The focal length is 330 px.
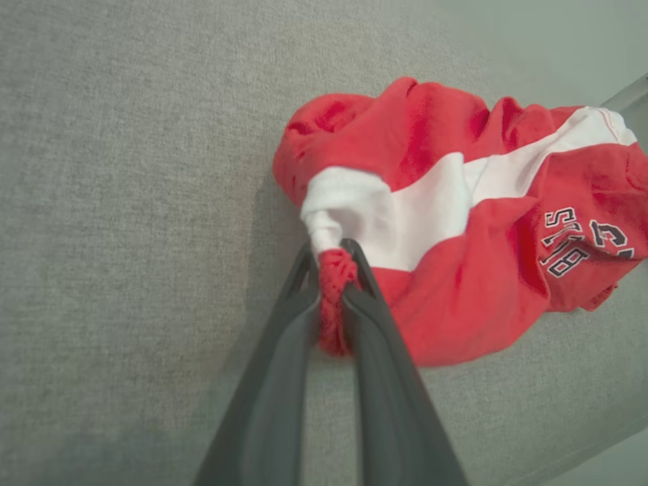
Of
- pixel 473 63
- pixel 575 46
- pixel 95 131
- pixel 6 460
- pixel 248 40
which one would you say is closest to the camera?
pixel 6 460

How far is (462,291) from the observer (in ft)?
0.443

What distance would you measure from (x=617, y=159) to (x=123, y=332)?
0.267 m

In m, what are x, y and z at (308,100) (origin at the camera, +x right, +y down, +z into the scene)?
(-0.009, -0.083, 0.187)

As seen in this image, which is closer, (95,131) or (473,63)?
(95,131)

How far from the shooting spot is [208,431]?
0.120m

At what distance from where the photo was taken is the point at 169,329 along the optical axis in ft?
0.402

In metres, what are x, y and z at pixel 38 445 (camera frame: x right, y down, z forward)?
(-0.090, 0.064, 0.099)

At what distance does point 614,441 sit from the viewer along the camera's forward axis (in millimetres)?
230

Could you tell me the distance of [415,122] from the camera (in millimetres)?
156

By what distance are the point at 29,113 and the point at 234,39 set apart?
110mm

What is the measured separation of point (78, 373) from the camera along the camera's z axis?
107mm

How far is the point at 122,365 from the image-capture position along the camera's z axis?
113mm

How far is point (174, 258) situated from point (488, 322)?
133 mm

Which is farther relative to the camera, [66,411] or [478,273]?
[478,273]

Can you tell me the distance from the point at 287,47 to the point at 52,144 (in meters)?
0.140

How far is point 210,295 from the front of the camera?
132 millimetres

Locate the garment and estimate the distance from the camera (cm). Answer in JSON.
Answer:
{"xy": [483, 223], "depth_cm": 15.0}
